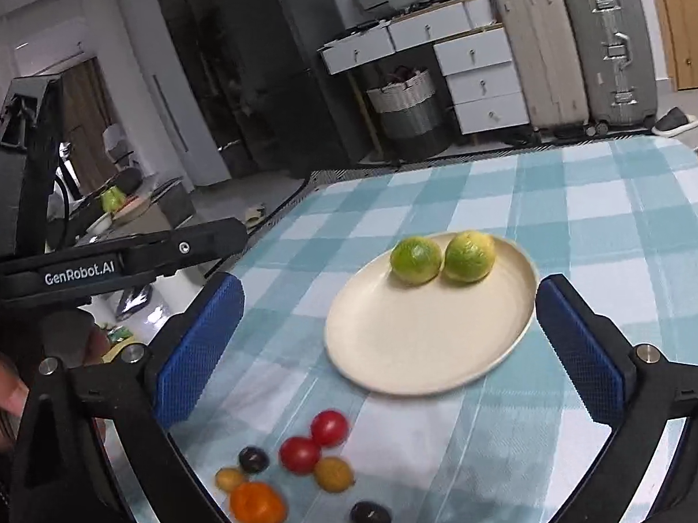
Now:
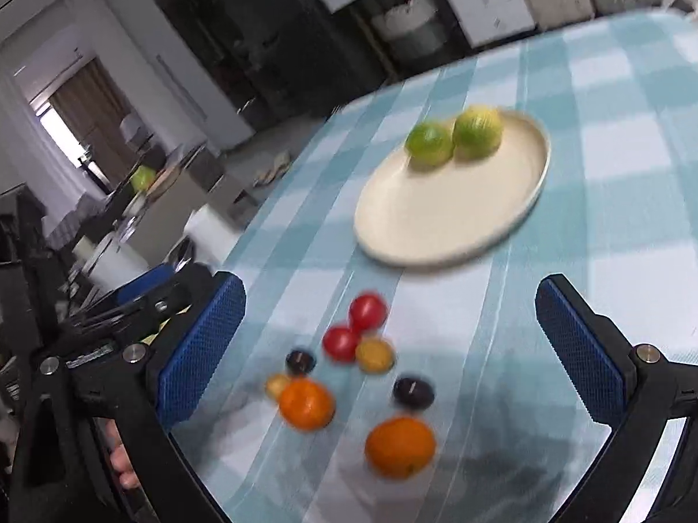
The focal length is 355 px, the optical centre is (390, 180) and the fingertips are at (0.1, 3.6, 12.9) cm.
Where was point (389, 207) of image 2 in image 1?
[362, 323]
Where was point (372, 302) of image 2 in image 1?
[335, 420]
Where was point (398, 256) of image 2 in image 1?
[366, 380]
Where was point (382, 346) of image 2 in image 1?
[342, 466]
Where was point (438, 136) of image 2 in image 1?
[426, 255]
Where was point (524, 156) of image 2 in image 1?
[511, 293]
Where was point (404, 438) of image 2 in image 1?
out of view
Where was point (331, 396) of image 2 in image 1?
[285, 504]
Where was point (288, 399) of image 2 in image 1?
[239, 500]
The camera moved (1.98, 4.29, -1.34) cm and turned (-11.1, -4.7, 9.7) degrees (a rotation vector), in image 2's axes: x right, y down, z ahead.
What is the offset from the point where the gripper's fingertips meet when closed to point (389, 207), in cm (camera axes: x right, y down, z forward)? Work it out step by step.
In image 1: (362, 323)
Lens distortion: too large to triangulate
Depth by eye ≈ 36.7 cm
Right of the camera = (x − centre x) × depth / focal length = (389 − 390) × 36.7 / 355 = -0.1 cm
Down from the camera = (y − centre y) × depth / focal length = (207 − 180) × 36.7 / 355 = 2.8 cm
Offset = (right, down, depth) − fingertips = (-0.1, 2.8, 36.7) − (0.1, 3.6, 12.9) = (-0.2, -0.8, 23.8) cm
Between the fingers? no
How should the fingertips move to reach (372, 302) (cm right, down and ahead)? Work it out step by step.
In image 1: (335, 420)
Lens distortion: too large to triangulate
Depth by eye ≈ 25.5 cm
Right of the camera ≈ -1.3 cm
Down from the camera ≈ 9.1 cm
Offset = (right, down, depth) − fingertips = (-1.3, 9.1, 25.5) − (0.1, 3.6, 12.9) = (-1.4, 5.5, 12.6) cm
Between the fingers? no
